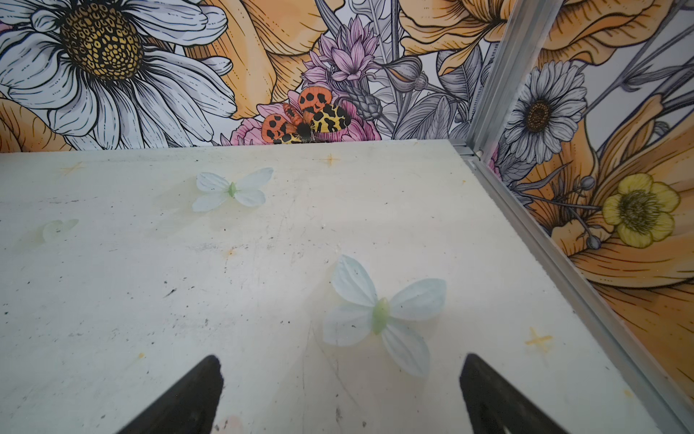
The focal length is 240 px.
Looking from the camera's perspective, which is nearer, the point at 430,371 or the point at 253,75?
the point at 430,371

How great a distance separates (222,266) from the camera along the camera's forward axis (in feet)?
0.80

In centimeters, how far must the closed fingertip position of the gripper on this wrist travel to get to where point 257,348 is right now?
12.2

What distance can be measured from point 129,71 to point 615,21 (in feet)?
1.96

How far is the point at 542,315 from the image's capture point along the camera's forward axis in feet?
0.69

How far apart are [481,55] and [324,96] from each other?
0.822 ft

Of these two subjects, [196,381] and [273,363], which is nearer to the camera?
[196,381]

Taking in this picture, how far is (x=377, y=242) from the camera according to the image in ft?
0.87

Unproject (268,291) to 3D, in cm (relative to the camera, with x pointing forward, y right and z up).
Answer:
(22.4, -6.7, -5.6)

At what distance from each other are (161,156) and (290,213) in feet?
0.84

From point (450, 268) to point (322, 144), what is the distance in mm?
279

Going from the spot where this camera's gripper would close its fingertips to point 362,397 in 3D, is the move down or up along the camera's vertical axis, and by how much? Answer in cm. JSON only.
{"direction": "down", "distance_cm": 6.0}

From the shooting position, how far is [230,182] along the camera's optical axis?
33.8 centimetres

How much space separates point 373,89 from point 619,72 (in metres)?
0.28

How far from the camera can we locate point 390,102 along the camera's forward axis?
41.0 cm

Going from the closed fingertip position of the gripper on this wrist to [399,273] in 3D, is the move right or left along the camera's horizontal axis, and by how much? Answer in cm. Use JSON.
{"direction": "right", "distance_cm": 5.7}

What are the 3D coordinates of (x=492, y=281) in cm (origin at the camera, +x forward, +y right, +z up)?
(23.1, 14.5, -4.9)

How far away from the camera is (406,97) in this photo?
40.7cm

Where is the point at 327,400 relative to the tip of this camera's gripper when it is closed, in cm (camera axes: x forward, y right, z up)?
(7.2, -1.0, -6.1)

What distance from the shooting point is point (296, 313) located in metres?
0.21

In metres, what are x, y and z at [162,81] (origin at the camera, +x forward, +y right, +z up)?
(0.361, -0.265, 0.201)

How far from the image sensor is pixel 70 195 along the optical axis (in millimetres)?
319

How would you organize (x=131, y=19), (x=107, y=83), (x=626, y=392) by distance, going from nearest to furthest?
(x=626, y=392)
(x=131, y=19)
(x=107, y=83)

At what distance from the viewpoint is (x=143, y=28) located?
1.051 feet

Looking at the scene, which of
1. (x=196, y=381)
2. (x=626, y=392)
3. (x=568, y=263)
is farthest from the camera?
(x=568, y=263)

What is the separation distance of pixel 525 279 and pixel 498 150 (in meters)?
0.28

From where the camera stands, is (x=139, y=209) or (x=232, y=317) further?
(x=139, y=209)
